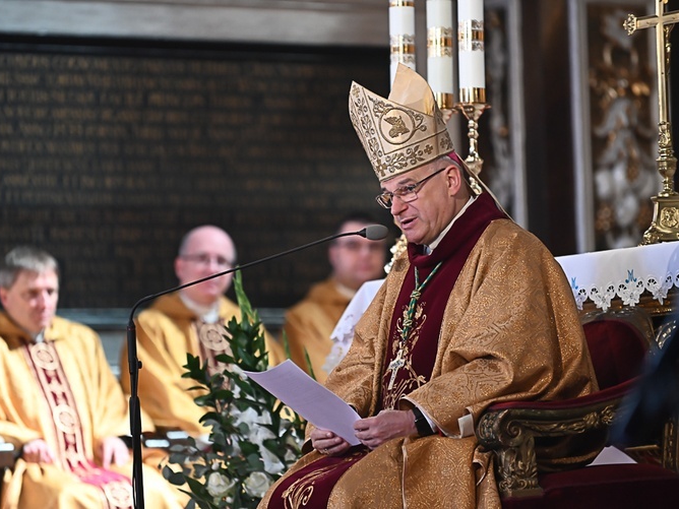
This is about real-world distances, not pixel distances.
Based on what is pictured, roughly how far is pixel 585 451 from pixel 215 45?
10.0 meters

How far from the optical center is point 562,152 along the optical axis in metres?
16.0

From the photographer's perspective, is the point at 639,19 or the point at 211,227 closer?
the point at 639,19

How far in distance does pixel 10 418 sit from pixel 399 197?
6618mm

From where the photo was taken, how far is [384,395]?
23.1ft

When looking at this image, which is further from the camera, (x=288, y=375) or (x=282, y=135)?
(x=282, y=135)

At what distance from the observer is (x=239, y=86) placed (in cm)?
1609

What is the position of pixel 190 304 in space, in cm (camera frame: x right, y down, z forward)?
(-97, 32, 1527)

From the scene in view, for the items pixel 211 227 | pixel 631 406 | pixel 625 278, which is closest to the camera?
pixel 631 406

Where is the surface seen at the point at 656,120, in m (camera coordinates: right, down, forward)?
(2.19, -0.93, 16.31)

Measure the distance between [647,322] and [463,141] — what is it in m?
8.84

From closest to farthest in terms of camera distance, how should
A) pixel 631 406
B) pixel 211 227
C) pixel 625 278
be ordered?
pixel 631 406, pixel 625 278, pixel 211 227

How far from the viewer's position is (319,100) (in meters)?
16.3

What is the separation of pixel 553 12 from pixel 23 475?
18.1 ft

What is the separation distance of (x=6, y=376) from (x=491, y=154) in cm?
424

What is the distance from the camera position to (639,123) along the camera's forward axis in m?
16.2

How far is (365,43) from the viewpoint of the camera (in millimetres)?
16195

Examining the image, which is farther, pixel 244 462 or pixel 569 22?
pixel 569 22

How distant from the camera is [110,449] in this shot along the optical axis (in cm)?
1316

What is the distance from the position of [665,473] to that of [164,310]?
929cm

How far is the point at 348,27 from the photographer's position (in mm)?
16123

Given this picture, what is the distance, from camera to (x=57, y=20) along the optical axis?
1530cm

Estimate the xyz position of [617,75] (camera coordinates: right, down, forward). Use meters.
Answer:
(1.91, -1.23, 16.14)
